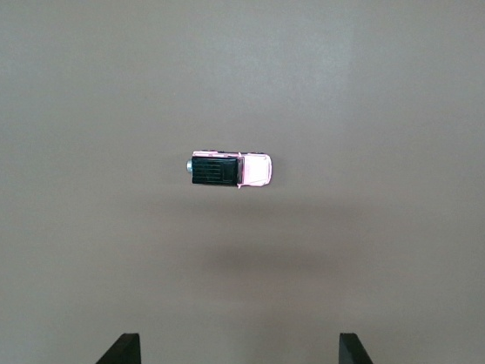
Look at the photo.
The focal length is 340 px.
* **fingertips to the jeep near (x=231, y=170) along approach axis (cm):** 36.3
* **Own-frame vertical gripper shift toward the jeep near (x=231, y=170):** up
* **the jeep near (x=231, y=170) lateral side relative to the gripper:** left
